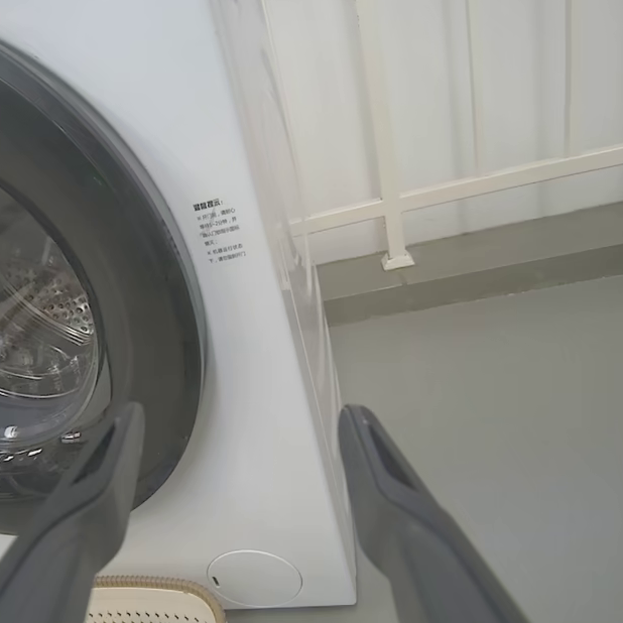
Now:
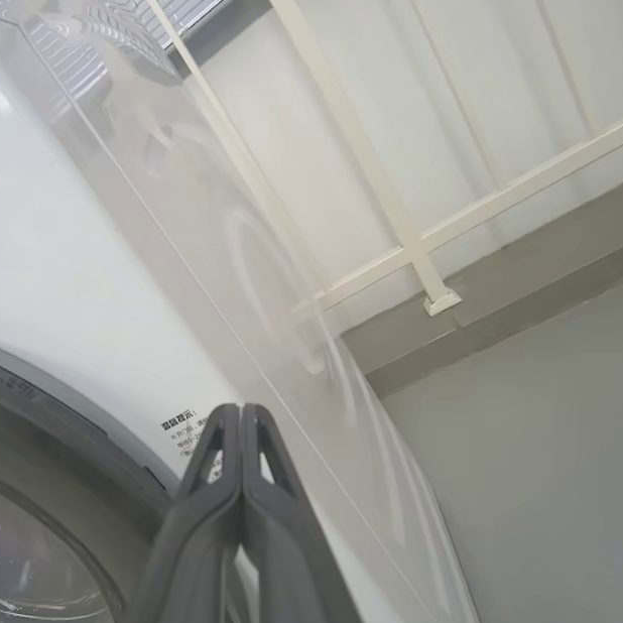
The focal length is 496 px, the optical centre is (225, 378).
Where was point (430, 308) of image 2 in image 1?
[386, 264]
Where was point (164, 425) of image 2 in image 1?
[196, 206]
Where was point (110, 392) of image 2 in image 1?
[163, 165]
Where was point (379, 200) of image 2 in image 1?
[377, 149]
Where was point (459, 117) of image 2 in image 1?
[469, 98]
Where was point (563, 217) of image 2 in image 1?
[520, 222]
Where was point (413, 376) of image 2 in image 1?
[353, 316]
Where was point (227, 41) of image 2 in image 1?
out of view
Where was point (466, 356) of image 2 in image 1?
[402, 312]
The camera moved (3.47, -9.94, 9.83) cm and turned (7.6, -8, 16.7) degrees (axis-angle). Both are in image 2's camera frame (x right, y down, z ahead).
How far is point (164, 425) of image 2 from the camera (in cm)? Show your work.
Same point in image 1: (196, 206)
Lens distortion: small
With the camera's turn undone = (196, 206) rotated by (-7.6, 8, -16.7) degrees = (227, 282)
Parallax in y = 282 - 425 = -143 px
Pixels from centre = 282 - 378 = -96 px
Depth = (focal length * move down - pixels from centre * move ahead) / parallax = (496 * (-9.94) - (-96) * 9.83) / (-143) = (-4930.24 - (-943.68)) / (-143) = -3986.56 / (-143) = 27.9 cm
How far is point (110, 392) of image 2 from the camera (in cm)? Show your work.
Same point in image 1: (163, 165)
Lens distortion: small
With the camera's turn undone = (163, 165) rotated by (-7.6, 8, -16.7) degrees = (187, 256)
Parallax in y = 256 - 392 = -136 px
Pixels from centre = 256 - 378 = -122 px
Depth = (focal length * move down - pixels from centre * move ahead) / parallax = (496 * (-9.94) - (-122) * 9.83) / (-136) = (-4930.24 - (-1199.26)) / (-136) = -3730.98 / (-136) = 27.4 cm
